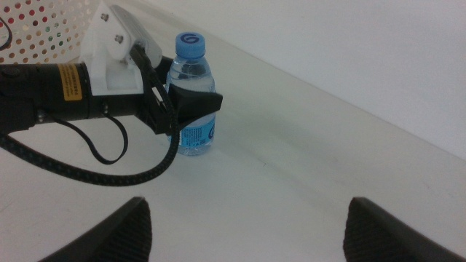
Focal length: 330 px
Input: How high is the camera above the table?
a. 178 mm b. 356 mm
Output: b
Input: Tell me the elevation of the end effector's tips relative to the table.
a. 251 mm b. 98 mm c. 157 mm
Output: a
